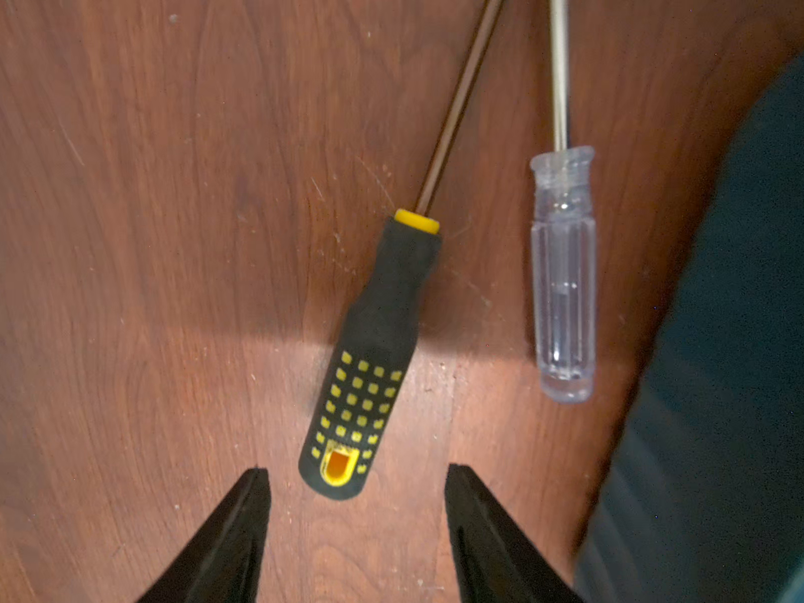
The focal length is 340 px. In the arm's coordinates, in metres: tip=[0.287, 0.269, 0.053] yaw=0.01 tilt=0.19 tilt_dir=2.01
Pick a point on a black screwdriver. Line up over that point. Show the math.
Black screwdriver: at (375, 355)
Going straight down, the gripper lands at: (370, 447)
Offset right in the image ~ 0.001 m
Offset up in the image ~ 0.031 m
Image right, in the arm's axes = (cos(yaw), sin(yaw)) = (cos(0.01), sin(0.01)) = (1.000, 0.010)
Image up, in the arm's axes = (-sin(yaw), cos(yaw)) = (-0.010, 1.000)
Move = offset right * image right + offset up * image up = 0.001 * (1.000, 0.010) + 0.031 * (-0.010, 1.000) = (0.001, 0.031) m
New position = tip + move = (0.287, 0.269) + (0.001, 0.031) = (0.288, 0.300) m
Length of the move = sqrt(0.001**2 + 0.031**2) = 0.031 m
Lined up before the move (within 0.02 m)? 0.031 >= 0.02, so no
